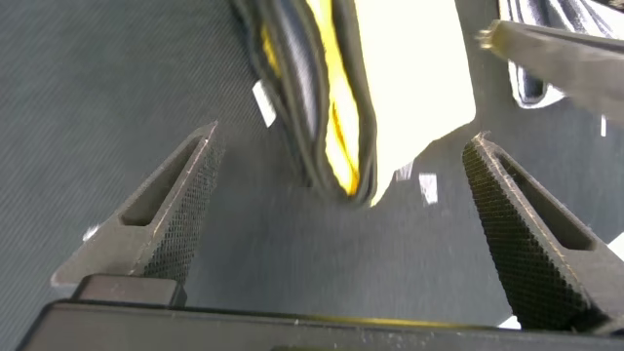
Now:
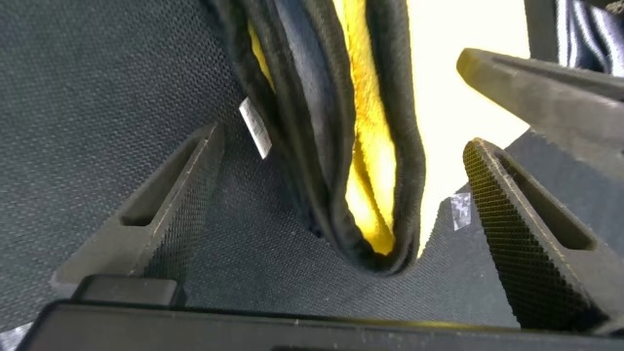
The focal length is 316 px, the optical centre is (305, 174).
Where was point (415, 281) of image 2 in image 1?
[390, 244]
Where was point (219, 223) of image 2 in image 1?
[235, 173]
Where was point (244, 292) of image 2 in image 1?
[251, 229]
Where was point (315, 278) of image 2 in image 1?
[306, 227]
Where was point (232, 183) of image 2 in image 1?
[245, 144]
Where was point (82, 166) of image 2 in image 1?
[146, 120]
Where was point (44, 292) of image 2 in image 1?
[115, 205]
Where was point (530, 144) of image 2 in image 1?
[491, 142]
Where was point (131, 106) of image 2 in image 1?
[180, 83]
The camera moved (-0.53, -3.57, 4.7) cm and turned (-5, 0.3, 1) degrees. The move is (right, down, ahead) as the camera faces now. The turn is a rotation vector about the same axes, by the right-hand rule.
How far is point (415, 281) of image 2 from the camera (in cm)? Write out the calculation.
Same point in image 1: (390, 244)
Lens distortion: small
Without the rotation = (390, 244) rotated by (5, -0.3, -1) degrees = (388, 214)
Disparity in y = 214 - 281 = -67 px
Pixels from centre = 214 - 174 = 40 px
Depth = (focal length * move down - pixels from centre * move ahead) / disparity = (316 * (-3.57) - 40 * 4.7) / (-67) = (-1128.12 - 188) / (-67) = -1316.12 / (-67) = 19.6 cm
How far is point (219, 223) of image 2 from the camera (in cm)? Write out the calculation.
Same point in image 1: (235, 173)
Lens distortion: small
Without the rotation = (235, 173) rotated by (5, -0.3, -1) degrees = (233, 147)
Disparity in y = 147 - 223 = -76 px
Pixels from centre = 147 - 174 = -27 px
Depth = (focal length * move down - pixels from centre * move ahead) / disparity = (316 * (-3.57) - (-27) * 4.7) / (-76) = (-1128.12 - (-126.9)) / (-76) = -1001.22 / (-76) = 13.2 cm
